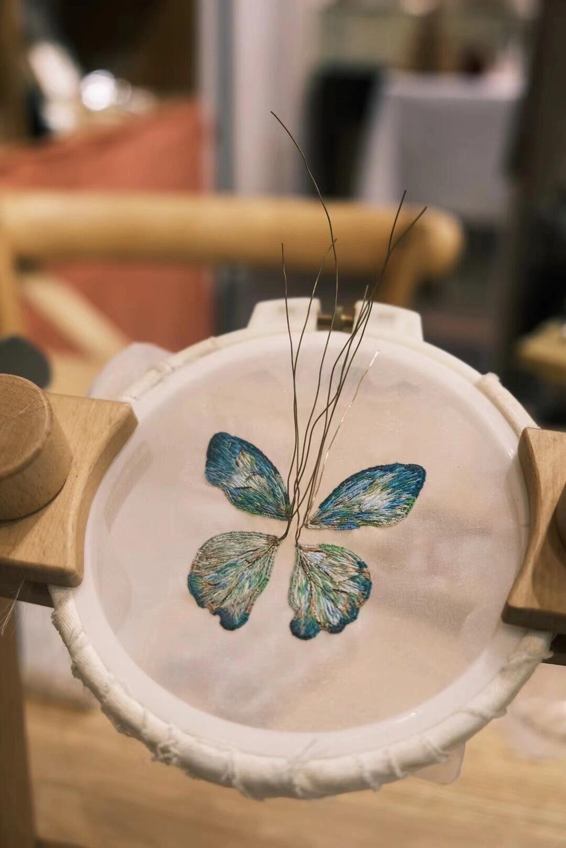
- What's the 3D distance the embroidered butterfly at (314, 565) to the embroidery hoop at (282, 748)?
a) 8.1 cm b) 4.8 cm c) 2.8 cm d) 1.6 cm
- a
- Estimate depth: the embroidered butterfly at (314, 565).
a) 23.3 cm b) 49.9 cm
- b
- Tell me the width of the embroidered butterfly at (314, 565) in the real world.
a) 18.1 cm b) 33.0 cm c) 9.9 cm
- c
